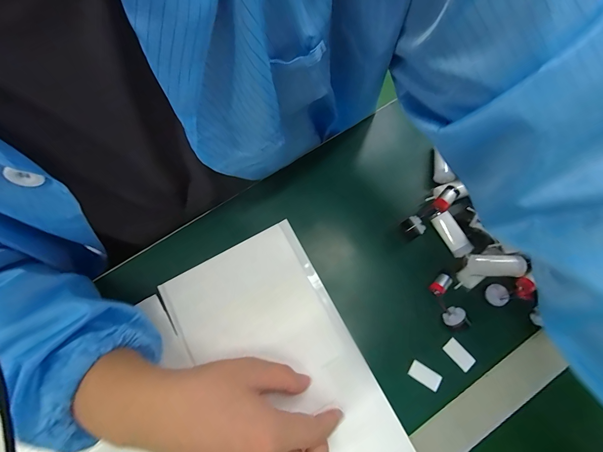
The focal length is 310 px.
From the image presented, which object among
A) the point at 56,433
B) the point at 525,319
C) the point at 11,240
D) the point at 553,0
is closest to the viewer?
the point at 553,0

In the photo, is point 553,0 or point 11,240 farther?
point 11,240

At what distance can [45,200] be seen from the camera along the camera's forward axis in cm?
22.0

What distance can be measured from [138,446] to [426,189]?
355 millimetres

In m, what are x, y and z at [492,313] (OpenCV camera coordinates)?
(0.192, 0.088, 0.314)

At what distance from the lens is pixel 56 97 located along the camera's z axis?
0.171 metres

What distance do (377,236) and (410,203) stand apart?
54 millimetres

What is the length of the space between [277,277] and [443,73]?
0.235 meters

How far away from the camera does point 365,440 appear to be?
0.280m

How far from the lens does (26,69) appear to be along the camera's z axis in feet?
0.509

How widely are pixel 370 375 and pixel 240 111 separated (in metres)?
0.258

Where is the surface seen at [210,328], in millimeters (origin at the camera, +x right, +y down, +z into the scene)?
(-92, 104, 317)

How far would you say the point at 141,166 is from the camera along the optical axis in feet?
0.779

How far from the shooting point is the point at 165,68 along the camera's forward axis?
161 mm

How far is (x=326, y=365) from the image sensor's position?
0.984 ft

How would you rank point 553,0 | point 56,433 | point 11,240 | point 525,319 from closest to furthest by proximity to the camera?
point 553,0, point 56,433, point 11,240, point 525,319

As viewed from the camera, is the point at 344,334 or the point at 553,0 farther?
the point at 344,334

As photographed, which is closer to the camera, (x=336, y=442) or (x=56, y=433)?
(x=56, y=433)

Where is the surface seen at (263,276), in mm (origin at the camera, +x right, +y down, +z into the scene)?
(-40, 54, 333)

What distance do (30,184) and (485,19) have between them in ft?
0.908

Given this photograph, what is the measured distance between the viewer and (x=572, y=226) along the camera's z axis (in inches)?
7.03

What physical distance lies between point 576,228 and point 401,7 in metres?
0.156

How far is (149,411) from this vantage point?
0.213 m
